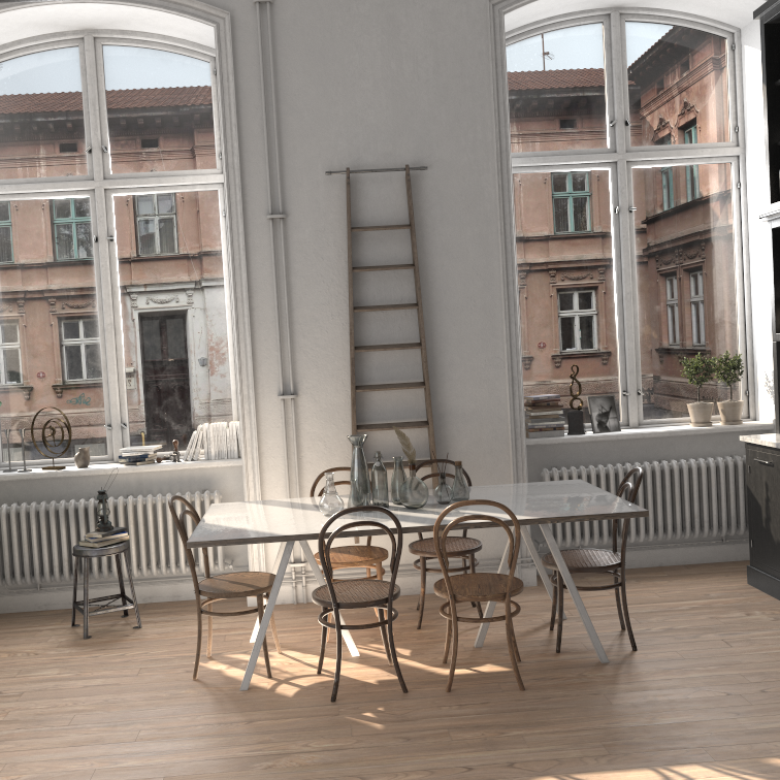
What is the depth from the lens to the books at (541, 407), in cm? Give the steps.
Edges: (524, 406), (563, 406)
True size across the line of sight ≈ 27.2 cm
Size in pixels = 563 - 524 = 39 px
Focal length ≈ 910 px
Distance = focal length × true size / size in pixels = 910 × 27.2 / 39 = 634.7 cm
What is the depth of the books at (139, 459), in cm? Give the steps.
Edges: (119, 460), (155, 457)
True size across the line of sight ≈ 25.0 cm
Size in pixels = √((155 - 119)² + (460 - 457)²) = 36 px
Distance = focal length × true size / size in pixels = 910 × 25.0 / 36 = 631.9 cm
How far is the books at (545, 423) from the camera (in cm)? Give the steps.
Edges: (525, 424), (564, 423)
True size across the line of sight ≈ 27.7 cm
Size in pixels = √((564 - 525)² + (424 - 423)²) = 39 px
Distance = focal length × true size / size in pixels = 910 × 27.7 / 39 = 646.3 cm
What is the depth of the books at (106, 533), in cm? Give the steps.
Edges: (84, 536), (126, 530)
True size across the line of sight ≈ 26.5 cm
Size in pixels = √((126 - 84)² + (536 - 530)²) = 42 px
Distance = focal length × true size / size in pixels = 910 × 26.5 / 42 = 574.2 cm
